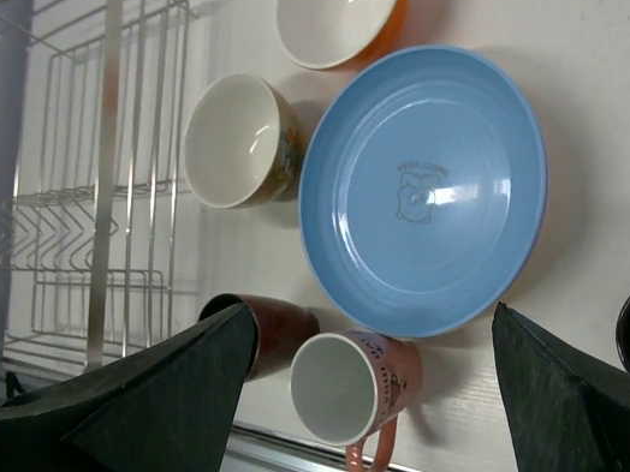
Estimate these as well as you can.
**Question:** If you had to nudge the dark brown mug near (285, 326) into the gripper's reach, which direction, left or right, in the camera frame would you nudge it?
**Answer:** right

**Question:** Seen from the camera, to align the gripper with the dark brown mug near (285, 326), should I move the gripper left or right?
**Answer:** left

